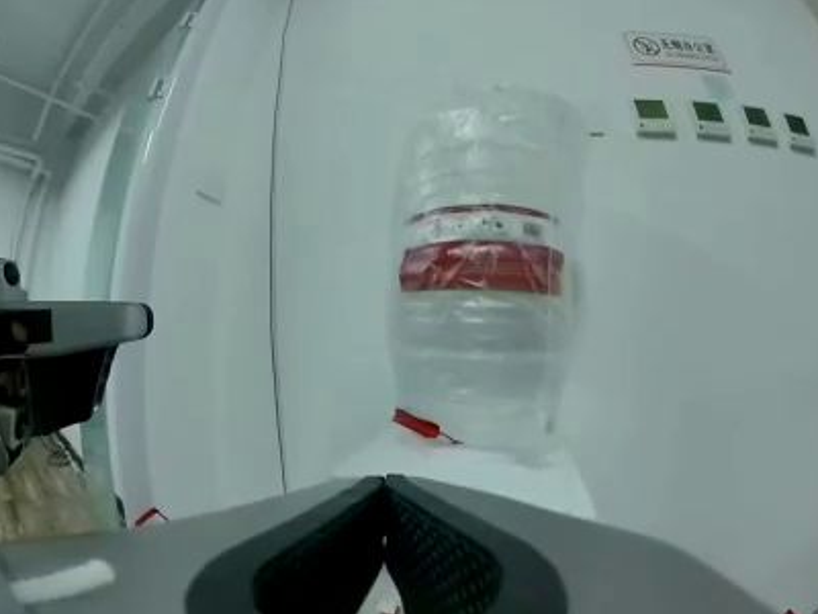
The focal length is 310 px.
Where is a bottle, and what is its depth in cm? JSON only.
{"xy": [481, 291], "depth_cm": 33.6}
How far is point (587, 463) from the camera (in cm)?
46.9
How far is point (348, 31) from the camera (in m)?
0.787
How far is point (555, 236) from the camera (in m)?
0.349
